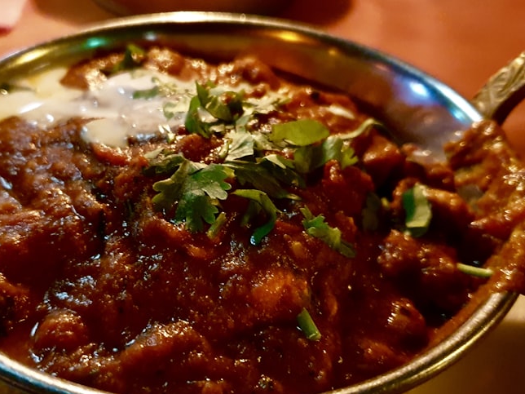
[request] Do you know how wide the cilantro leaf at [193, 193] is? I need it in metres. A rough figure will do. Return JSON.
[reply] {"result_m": 0.02}
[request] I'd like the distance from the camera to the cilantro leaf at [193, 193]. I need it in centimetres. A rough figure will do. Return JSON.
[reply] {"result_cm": 19}
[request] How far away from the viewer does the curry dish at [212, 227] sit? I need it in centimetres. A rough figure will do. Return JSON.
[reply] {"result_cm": 18}
